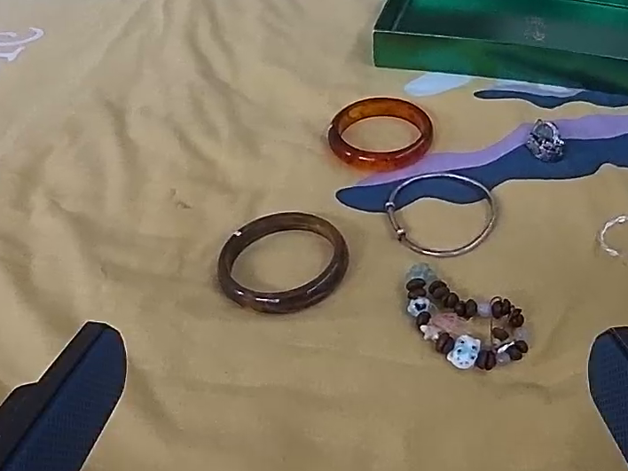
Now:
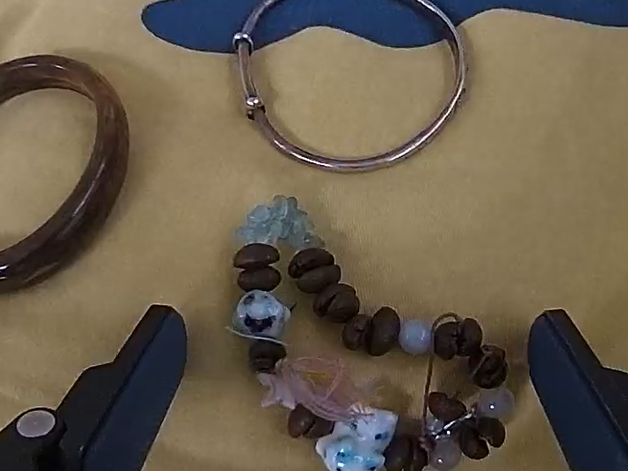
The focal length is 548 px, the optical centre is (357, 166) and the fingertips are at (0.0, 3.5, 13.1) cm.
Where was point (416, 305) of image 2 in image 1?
[483, 298]
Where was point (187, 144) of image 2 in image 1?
[373, 248]
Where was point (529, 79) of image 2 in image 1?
[527, 210]
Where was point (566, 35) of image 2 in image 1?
[545, 187]
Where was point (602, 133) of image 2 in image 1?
[565, 228]
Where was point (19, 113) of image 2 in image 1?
[276, 239]
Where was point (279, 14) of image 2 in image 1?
[404, 193]
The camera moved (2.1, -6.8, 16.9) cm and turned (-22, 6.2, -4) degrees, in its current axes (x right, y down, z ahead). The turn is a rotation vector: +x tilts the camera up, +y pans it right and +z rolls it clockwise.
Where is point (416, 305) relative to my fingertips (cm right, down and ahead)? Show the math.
In image 1: (483, 298)
Lens distortion: small
Without the rotation = (483, 298) rotated by (22, -6.2, 4) degrees = (418, 90)
Parallax in y = 90 - 305 = -215 px
Pixels from centre = 90 - 166 = -76 px
Depth = (focal length * move down - pixels from centre * move ahead) / parallax = (548 * (-6.8) - (-76) * 16.9) / (-215) = (-3726.4 - (-1284.4)) / (-215) = -2442 / (-215) = 11.4 cm
Right of the camera = (x - centre x) * depth / focal length = (416 - 357) * 11.4 / 548 = 1.2 cm
Down from the camera = (y - centre y) * depth / focal length = (305 - 166) * 11.4 / 548 = 2.9 cm
From the fingertips = (right, down, depth) - fingertips = (1.2, 2.9, 11.4) - (0.0, 3.5, 13.1) = (1.2, -0.6, -1.7) cm
Is that point where the fingertips would close? yes
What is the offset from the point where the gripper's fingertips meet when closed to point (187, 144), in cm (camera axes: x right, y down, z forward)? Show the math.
In image 1: (373, 248)
Lens distortion: small
Without the rotation = (373, 248) rotated by (22, -6.2, 4) degrees = (314, 33)
Parallax in x = 314 - 187 = 127 px
Pixels from centre = 314 - 357 = -43 px
Depth = (focal length * move right - pixels from centre * move ahead) / parallax = (548 * 2.1 - (-43) * 16.9) / 127 = (1150.8 - (-726.7)) / 127 = 1877.5 / 127 = 14.8 cm
Right of the camera ~ -4.8 cm
Down from the camera ~ -0.6 cm
From the fingertips = (right, down, depth) - fingertips = (-4.8, -0.6, 14.8) - (0.0, 3.5, 13.1) = (-4.8, -4.1, 1.7) cm
Is that point where the fingertips would close? no
